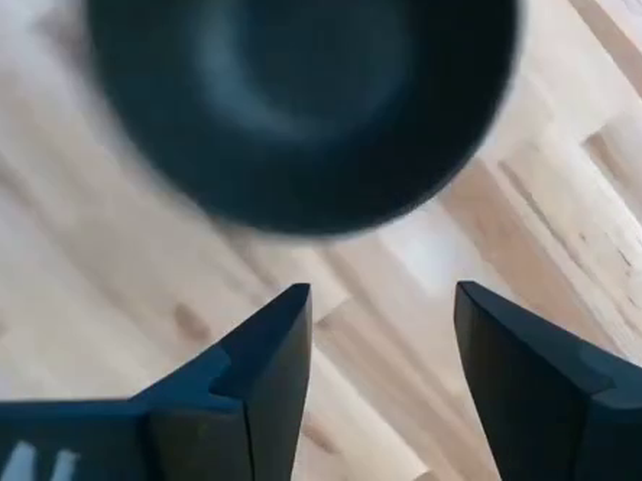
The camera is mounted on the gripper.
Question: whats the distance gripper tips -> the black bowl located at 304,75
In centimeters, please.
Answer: 21.8 centimeters

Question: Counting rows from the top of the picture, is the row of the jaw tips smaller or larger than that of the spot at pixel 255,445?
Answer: smaller

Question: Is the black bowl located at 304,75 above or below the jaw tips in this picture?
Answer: above

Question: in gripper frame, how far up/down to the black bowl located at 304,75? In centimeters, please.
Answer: up by 3.8 centimeters

